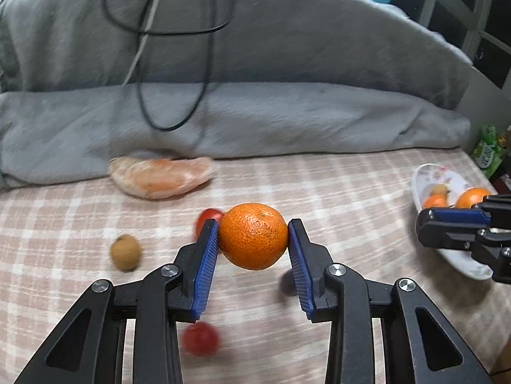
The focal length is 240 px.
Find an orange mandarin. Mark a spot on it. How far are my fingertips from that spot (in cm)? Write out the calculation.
Where the fingertips would meet: at (253, 226), depth ~ 13.1 cm
Orange mandarin: at (253, 236), depth ~ 10.5 cm
Ahead = object depth - fingertip depth = 10.5 - 13.1 = -2.6 cm
Right of the fingertips ~ 0.0 cm
Down from the fingertips ~ -0.2 cm
Straight-line distance = sqrt(ahead**2 + right**2 + down**2) = sqrt((-2.6)**2 + 0.0**2 + (-0.2)**2) = 2.6 cm
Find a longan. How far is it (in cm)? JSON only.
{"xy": [125, 252], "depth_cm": 14.3}
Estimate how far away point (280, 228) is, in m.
0.11
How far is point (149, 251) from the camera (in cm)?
16.7
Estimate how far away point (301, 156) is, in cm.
28.0
